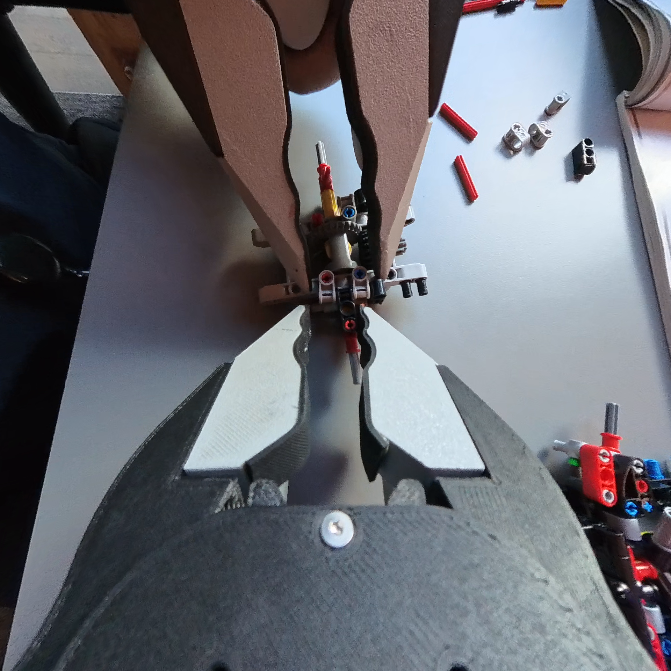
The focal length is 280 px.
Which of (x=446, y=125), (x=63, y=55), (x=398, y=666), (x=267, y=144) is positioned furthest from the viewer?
(x=63, y=55)

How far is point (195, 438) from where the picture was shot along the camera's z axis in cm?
7.0

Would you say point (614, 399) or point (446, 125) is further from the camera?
point (446, 125)

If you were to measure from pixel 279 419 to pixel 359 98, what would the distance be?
105mm

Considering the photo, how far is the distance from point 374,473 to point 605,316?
17.9 centimetres

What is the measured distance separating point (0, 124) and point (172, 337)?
177mm

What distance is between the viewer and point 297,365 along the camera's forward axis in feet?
0.312

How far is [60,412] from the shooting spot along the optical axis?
5.40 inches

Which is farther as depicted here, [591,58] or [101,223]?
[591,58]

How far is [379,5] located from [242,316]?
0.420 ft

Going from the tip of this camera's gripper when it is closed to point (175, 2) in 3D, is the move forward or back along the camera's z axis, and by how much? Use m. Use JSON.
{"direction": "back", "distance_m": 0.077}

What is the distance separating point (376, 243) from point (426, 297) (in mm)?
55

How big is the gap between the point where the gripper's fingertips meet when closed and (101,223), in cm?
14.1

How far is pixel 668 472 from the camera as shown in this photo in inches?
5.82

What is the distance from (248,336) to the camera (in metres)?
0.151

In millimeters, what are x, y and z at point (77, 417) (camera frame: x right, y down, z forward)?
(-126, 40, 137)

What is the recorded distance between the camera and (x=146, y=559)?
0.150 feet

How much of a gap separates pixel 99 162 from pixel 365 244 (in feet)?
1.059

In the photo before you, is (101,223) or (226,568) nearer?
(226,568)

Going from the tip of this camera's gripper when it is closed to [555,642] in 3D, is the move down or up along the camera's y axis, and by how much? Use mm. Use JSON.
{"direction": "down", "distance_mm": 56}

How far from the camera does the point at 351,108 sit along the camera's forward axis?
0.098 m

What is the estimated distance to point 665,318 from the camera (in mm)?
166

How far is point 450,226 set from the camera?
0.566 ft

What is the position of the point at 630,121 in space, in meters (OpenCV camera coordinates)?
(0.200, -0.145, 0.191)

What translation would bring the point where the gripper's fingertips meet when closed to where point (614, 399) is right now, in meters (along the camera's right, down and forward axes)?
(0.154, 0.049, 0.003)

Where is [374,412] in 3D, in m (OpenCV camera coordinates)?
(0.011, 0.021, 0.077)

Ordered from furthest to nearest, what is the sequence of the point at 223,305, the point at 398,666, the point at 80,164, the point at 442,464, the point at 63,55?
the point at 63,55 → the point at 80,164 → the point at 223,305 → the point at 442,464 → the point at 398,666
